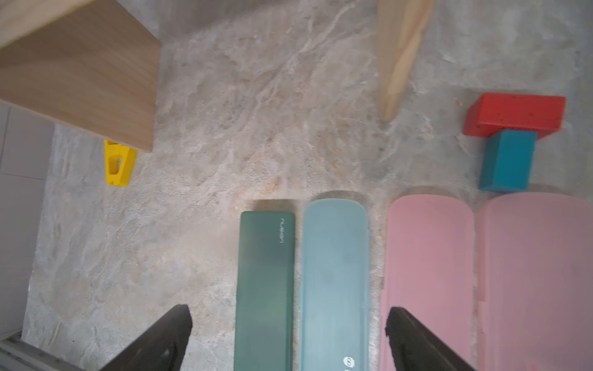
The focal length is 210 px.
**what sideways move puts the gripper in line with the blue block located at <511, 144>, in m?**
0.20m to the right.

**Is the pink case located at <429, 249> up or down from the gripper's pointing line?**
In the gripper's frame, pointing straight at the pink case located at <429, 249> requires the gripper to move down.

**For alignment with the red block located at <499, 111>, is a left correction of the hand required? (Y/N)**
N

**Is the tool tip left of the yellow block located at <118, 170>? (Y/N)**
N

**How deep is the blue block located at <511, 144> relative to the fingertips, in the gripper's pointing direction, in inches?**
5in more.

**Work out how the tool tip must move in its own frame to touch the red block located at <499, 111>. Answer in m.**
You'd move 0.19m to the right, 0.07m up and 0.14m forward.

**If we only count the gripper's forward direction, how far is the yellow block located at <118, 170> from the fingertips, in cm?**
30cm.

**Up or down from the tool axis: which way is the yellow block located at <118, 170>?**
Move down.

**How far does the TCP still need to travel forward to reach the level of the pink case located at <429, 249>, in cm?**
About 11cm, forward only.

